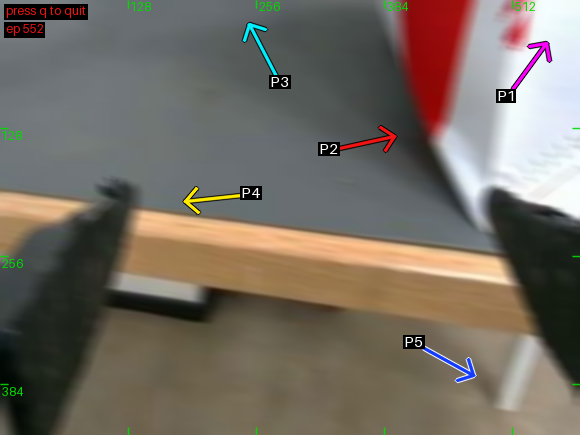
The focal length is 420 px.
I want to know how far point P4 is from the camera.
About 25.2 cm.
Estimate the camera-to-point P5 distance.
About 113.3 cm.
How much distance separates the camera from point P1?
About 18.8 cm.
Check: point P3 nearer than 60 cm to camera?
Yes.
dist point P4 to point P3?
About 27.1 cm.
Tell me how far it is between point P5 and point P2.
About 99.3 cm.
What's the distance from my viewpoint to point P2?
About 30.4 cm.
